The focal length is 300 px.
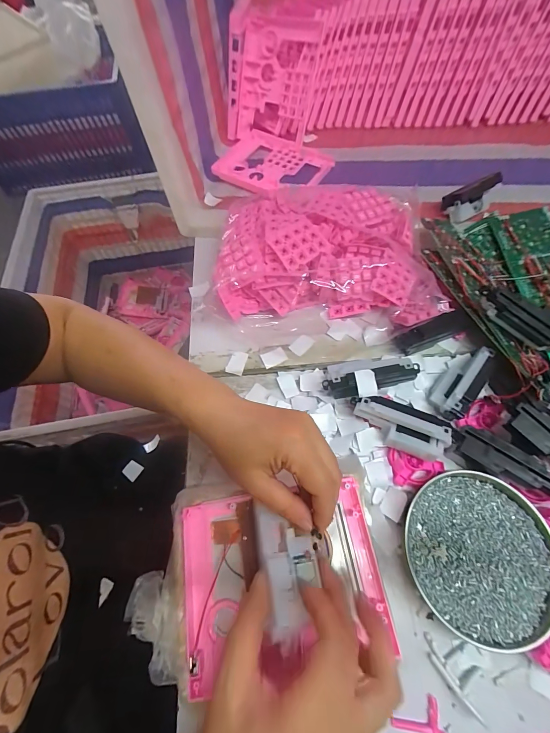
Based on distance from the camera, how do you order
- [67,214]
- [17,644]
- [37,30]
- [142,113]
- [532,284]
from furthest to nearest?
1. [37,30]
2. [67,214]
3. [532,284]
4. [142,113]
5. [17,644]

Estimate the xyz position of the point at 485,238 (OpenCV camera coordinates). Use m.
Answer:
(0.292, -0.177, 0.420)

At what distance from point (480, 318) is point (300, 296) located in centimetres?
21.3

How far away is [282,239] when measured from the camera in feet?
1.15

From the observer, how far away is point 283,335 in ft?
1.29

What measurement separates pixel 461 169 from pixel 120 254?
3.827 ft

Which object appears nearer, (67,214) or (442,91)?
(442,91)

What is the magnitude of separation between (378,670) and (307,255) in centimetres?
35.5

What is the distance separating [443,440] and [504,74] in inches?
24.22

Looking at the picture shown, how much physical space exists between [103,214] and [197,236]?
0.80 metres

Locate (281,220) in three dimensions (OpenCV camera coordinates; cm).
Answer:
(0.8, -18.2, 37.8)

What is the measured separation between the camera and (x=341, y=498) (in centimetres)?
28.9

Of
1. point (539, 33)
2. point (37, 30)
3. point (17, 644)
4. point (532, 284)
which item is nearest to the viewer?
point (17, 644)

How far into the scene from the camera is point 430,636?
0.27 m

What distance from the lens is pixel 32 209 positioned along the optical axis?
0.99 meters

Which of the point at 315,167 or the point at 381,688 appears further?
the point at 315,167

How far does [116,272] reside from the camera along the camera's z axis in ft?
4.14

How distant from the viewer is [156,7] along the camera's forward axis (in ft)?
1.04

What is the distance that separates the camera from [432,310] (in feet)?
1.16

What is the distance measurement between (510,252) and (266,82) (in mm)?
500

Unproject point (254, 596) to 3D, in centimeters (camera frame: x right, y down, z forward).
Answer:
(-1.4, 16.0, 21.0)

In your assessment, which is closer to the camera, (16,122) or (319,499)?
(319,499)

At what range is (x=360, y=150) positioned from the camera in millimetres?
536
